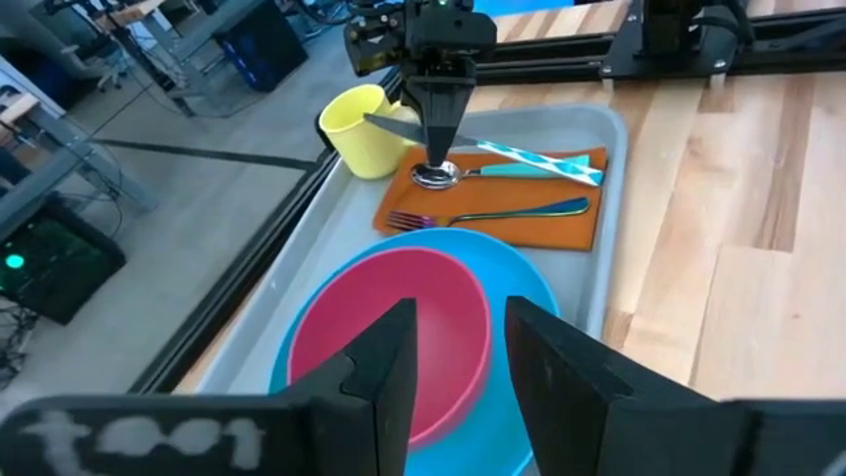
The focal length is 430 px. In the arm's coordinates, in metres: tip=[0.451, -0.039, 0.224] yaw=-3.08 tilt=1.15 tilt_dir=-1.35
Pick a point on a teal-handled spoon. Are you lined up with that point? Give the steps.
Teal-handled spoon: at (525, 158)
Going straight down, the gripper lands: below the picture
Gap right in the picture ~ 0.032 m
Gap up in the picture ~ 0.304 m
Picture right, in the arm's axes = (cos(yaw), sin(yaw)) = (cos(-3.08), sin(-3.08)) = (-0.998, -0.062)
Picture up, in the arm's axes = (-sin(yaw), cos(yaw)) = (0.062, -0.998)
Move = gap right * picture right + gap up * picture up = 0.032 * (-0.998, -0.062) + 0.304 * (0.062, -0.998) = (-0.013, -0.305) m
Goal = tip + move = (0.451, -0.039) + (-0.013, -0.305) = (0.438, -0.344) m
Distance to move = sqrt((-0.013)**2 + (-0.305)**2) = 0.305 m
Lined up (within 0.02 m)? 0.305 >= 0.02, so no
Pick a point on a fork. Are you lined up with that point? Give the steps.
Fork: at (496, 213)
Going straight down, the gripper lands: below the picture
Gap right in the picture ~ -0.008 m
Gap up in the picture ~ 0.255 m
Picture right, in the arm's axes = (cos(yaw), sin(yaw)) = (cos(-3.08), sin(-3.08)) = (-0.998, -0.062)
Picture up, in the arm's axes = (-sin(yaw), cos(yaw)) = (0.062, -0.998)
Move = gap right * picture right + gap up * picture up = -0.008 * (-0.998, -0.062) + 0.255 * (0.062, -0.998) = (0.024, -0.254) m
Goal = tip + move = (0.451, -0.039) + (0.024, -0.254) = (0.475, -0.293) m
Distance to move = sqrt(0.024**2 + (-0.254)**2) = 0.255 m
Lined up (within 0.02 m)? 0.255 >= 0.02, so no
